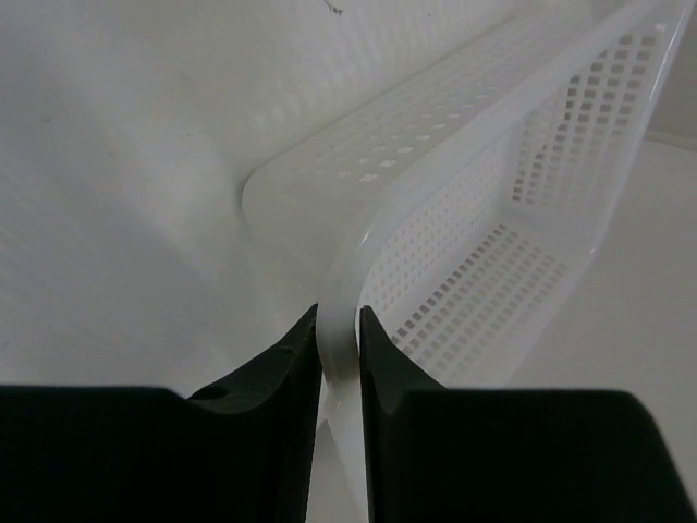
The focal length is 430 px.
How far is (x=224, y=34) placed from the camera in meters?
0.164

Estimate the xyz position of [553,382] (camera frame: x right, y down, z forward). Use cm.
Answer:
(17.3, 11.0, 37.6)

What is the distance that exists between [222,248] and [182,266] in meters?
0.021

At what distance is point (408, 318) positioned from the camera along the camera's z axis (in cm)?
35.7

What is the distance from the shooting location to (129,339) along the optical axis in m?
0.191

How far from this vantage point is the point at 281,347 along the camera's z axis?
0.102m

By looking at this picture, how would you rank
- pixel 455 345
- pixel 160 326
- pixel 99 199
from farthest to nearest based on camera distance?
pixel 455 345, pixel 160 326, pixel 99 199

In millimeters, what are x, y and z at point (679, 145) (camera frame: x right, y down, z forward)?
(360, -127, 475)

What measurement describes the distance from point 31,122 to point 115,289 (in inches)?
2.81

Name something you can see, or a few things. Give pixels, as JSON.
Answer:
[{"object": "white basket", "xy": [479, 163]}]

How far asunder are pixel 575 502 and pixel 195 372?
23.2cm

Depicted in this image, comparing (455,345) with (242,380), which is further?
(455,345)

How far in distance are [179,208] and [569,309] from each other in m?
0.367

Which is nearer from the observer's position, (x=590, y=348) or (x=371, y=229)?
(x=371, y=229)

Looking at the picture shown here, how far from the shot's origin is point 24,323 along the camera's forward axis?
155 millimetres

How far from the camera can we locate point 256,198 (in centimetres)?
18.9

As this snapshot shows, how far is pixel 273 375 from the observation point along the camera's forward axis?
0.279 ft

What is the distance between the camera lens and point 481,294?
379 millimetres
